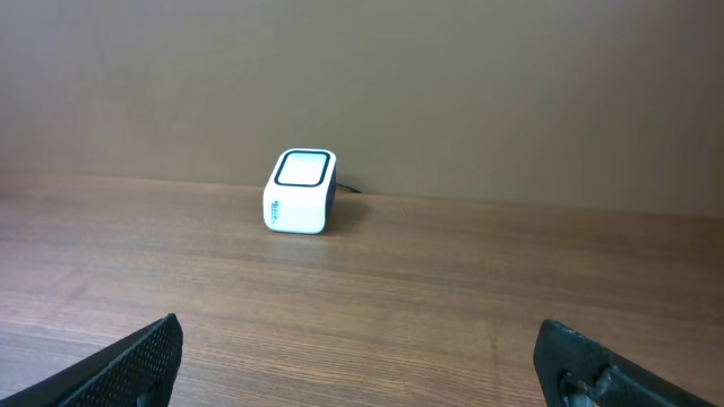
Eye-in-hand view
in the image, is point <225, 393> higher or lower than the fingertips Point <225, 393> is lower in the image.
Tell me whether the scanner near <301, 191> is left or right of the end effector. Left!
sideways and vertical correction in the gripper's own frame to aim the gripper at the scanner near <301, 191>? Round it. You'd move 8 centimeters left and 12 centimeters down.
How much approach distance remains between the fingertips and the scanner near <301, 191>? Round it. The scanner near <301, 191> is 39 centimeters ahead.
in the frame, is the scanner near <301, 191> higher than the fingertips Yes.
